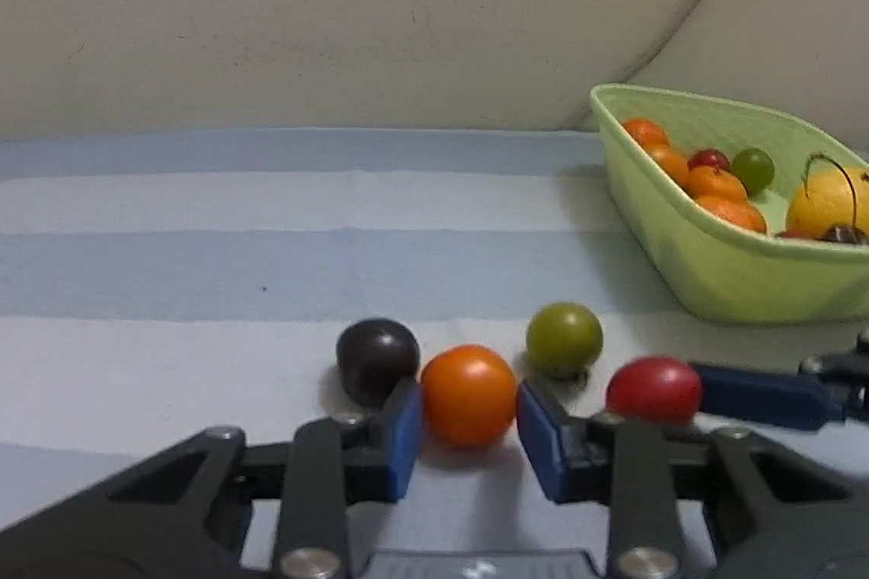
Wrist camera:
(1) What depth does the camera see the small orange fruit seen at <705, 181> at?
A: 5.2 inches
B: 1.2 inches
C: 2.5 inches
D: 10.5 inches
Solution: D
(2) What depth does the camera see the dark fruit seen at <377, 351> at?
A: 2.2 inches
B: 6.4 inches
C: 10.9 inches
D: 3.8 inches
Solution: B
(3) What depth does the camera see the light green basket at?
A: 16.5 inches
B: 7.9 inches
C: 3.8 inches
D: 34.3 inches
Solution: B
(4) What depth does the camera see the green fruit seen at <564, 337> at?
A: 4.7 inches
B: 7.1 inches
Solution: B
